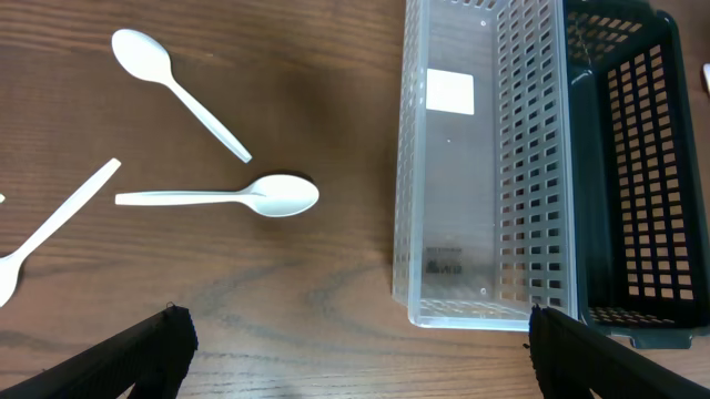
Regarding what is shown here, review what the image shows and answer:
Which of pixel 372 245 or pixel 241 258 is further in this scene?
pixel 372 245

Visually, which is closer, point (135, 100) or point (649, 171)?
point (135, 100)

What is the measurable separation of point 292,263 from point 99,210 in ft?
0.536

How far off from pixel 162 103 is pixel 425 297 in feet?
0.963

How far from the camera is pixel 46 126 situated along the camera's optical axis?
0.296 meters

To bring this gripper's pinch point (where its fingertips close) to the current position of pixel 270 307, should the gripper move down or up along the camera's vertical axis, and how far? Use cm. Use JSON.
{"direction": "down", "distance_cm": 5.8}

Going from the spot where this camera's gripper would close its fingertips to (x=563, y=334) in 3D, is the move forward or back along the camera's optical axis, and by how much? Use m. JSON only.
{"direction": "back", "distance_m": 0.017}

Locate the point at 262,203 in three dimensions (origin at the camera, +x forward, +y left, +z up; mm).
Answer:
(313, 83, -3)

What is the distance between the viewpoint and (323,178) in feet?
1.096

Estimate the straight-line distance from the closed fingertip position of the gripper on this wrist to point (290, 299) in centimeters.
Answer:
22.8

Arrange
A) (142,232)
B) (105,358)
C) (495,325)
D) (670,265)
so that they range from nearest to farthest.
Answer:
(105,358)
(495,325)
(142,232)
(670,265)

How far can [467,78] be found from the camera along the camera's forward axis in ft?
1.257

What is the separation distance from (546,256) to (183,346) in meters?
0.275

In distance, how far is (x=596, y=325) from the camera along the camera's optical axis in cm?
26.5

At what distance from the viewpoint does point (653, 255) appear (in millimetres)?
331

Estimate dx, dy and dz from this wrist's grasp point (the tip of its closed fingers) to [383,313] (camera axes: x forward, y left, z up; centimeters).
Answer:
(22.8, -2.4, -6.8)

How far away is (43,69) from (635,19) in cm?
53.9

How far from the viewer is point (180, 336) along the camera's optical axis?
9.1 cm

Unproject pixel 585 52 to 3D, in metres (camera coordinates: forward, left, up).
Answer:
(0.394, -0.251, 0.163)

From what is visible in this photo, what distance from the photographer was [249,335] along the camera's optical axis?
0.299 metres

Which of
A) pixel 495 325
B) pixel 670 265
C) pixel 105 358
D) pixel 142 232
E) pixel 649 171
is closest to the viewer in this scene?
pixel 105 358

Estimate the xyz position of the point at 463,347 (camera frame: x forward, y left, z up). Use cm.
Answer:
(33.1, -9.7, -13.6)

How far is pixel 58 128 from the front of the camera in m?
0.298

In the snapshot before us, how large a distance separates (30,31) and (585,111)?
54.6 centimetres

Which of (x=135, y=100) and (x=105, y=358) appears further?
(x=135, y=100)

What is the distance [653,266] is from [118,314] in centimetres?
46.8

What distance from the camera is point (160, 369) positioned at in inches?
3.28
